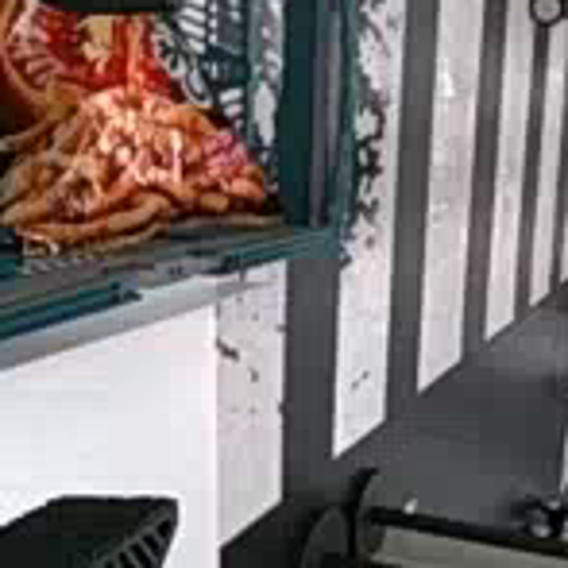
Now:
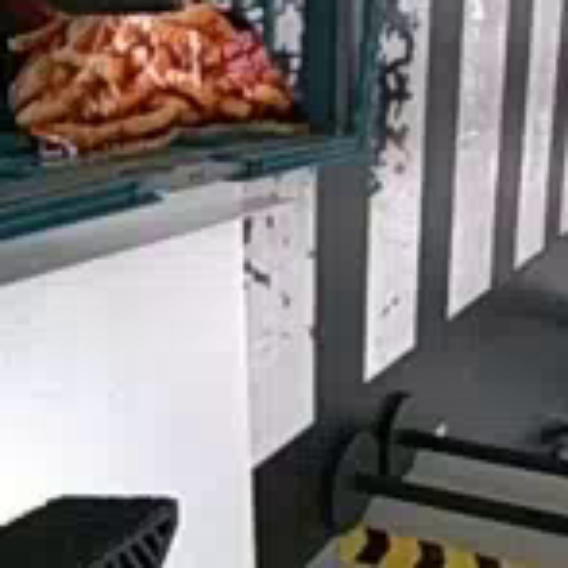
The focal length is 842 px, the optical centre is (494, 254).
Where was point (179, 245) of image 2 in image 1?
[153, 331]
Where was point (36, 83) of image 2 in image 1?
[21, 184]
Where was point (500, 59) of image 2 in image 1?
[469, 136]
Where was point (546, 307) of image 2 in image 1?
[516, 378]
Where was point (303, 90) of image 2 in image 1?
[279, 182]
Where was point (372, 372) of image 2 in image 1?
[341, 449]
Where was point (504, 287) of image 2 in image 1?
[474, 359]
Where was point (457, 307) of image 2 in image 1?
[427, 380]
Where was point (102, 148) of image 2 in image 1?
[83, 245]
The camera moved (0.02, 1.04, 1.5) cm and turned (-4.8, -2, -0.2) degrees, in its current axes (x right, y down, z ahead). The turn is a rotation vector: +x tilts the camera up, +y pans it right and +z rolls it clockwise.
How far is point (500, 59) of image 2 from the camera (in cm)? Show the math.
Match in image 1: (469, 136)
Lens distortion: small
With the camera's turn undone = (469, 136) rotated by (4.8, 2, 0.2) degrees = (499, 63)
Shift in y = 63 - 59 = 4 px, too small to triangulate
Estimated depth ≈ 357.1 cm
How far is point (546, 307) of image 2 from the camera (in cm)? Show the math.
Match in image 1: (516, 378)
Lens distortion: small
With the camera's turn undone = (516, 378) rotated by (4.8, 2, 0.2) degrees = (545, 307)
Shift in x = 545 - 546 = -1 px, too small to triangulate
Estimated depth ≈ 511.1 cm
